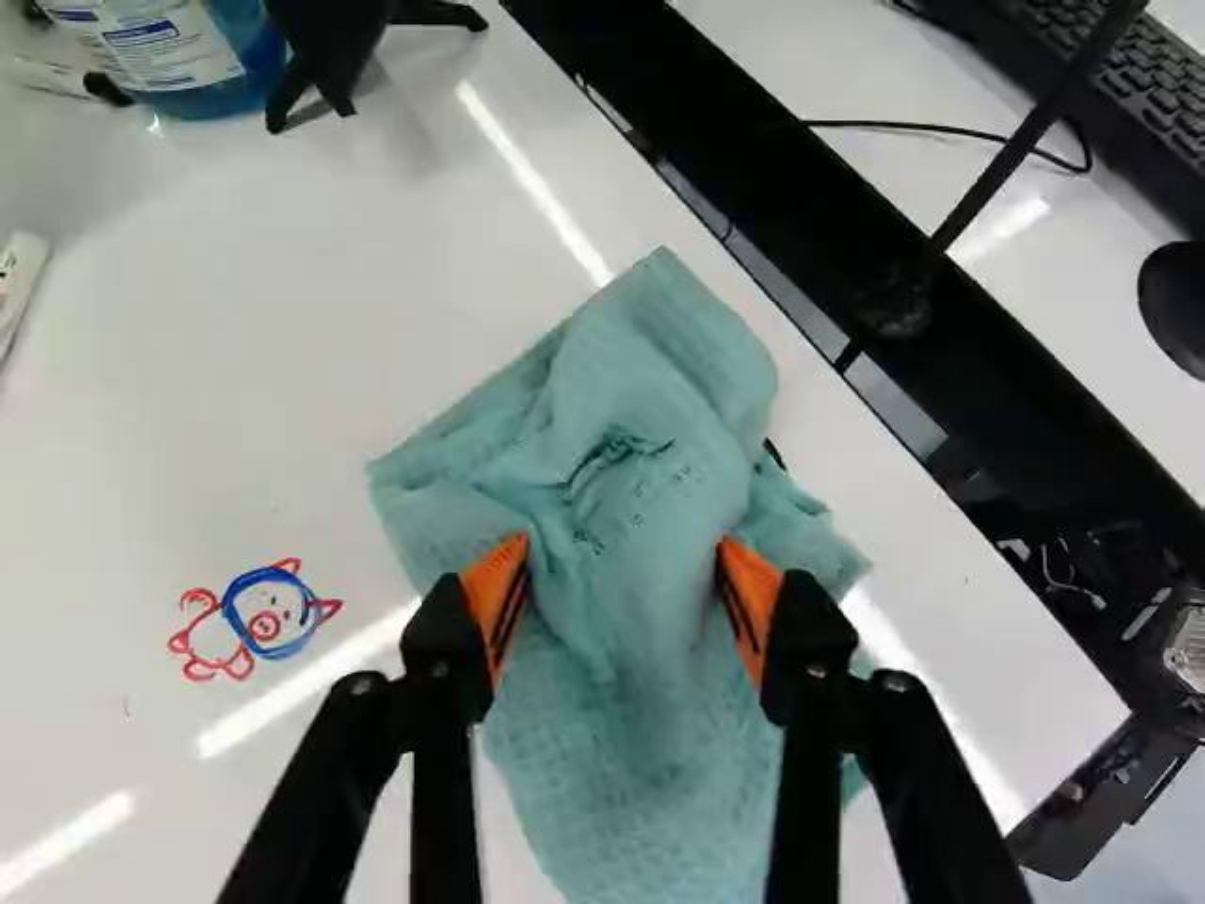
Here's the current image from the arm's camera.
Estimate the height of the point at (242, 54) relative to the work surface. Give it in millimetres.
Its height is 29 millimeters.
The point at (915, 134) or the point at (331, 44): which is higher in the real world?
The point at (331, 44) is higher.
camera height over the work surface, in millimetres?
The camera is at 212 millimeters.
